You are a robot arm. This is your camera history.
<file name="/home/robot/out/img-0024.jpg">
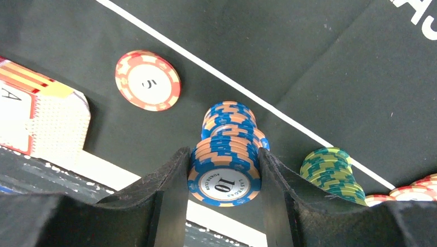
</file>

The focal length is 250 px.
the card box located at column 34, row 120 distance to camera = 17.9 cm
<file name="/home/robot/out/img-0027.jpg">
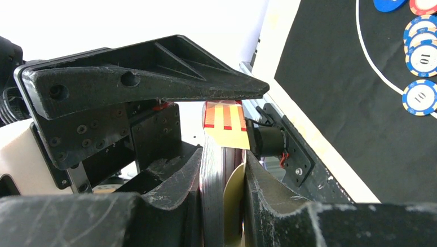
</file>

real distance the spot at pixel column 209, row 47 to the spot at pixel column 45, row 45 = 37.9 cm
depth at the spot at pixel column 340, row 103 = 37.4 cm
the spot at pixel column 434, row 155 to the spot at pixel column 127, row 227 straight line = 33.1 cm
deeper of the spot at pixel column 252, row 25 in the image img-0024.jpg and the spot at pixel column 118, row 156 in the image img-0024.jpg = The spot at pixel column 118, row 156 in the image img-0024.jpg
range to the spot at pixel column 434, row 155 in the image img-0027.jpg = 25.4 cm
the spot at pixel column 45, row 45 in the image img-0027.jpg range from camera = 55.9 cm
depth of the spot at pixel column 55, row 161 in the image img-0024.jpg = 23.0 cm
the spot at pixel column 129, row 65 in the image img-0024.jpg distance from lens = 15.5 cm
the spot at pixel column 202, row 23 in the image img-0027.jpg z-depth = 61.4 cm
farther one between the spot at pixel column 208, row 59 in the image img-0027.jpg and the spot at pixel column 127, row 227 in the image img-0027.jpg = The spot at pixel column 208, row 59 in the image img-0027.jpg
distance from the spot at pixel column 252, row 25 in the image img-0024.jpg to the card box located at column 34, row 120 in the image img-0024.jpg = 16.6 cm
